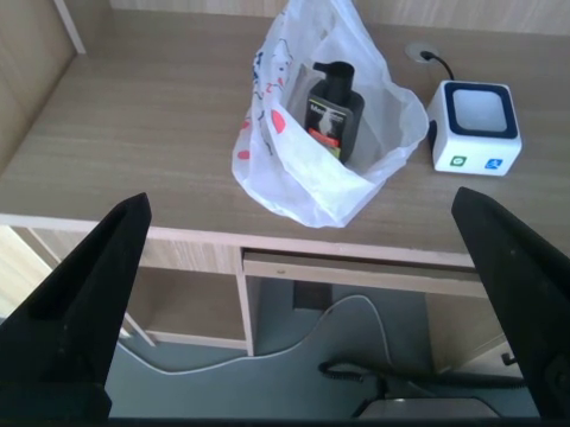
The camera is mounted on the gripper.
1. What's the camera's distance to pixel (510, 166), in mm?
542 mm.
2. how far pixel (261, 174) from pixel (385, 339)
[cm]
80.6 cm.
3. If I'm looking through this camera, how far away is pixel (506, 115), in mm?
510 mm.
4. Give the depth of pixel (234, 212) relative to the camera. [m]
0.471 m.
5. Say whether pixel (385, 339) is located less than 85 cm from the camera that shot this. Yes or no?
No.
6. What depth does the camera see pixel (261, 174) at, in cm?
45.1 cm.
